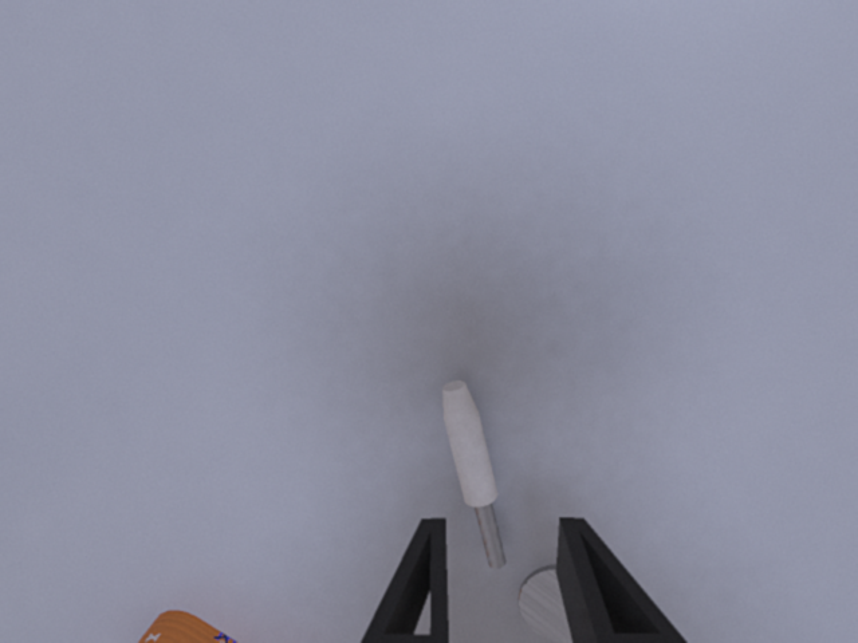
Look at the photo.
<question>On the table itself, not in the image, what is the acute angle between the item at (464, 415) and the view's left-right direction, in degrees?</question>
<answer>Approx. 76 deg.</answer>
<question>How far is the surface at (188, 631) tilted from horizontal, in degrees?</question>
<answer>Approx. 90 deg.</answer>
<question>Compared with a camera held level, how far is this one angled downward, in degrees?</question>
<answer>Approx. 66 deg.</answer>
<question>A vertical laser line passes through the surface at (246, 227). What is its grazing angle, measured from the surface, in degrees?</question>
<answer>Approx. 90 deg.</answer>
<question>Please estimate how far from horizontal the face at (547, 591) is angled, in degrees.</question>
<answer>Approx. 0 deg.</answer>
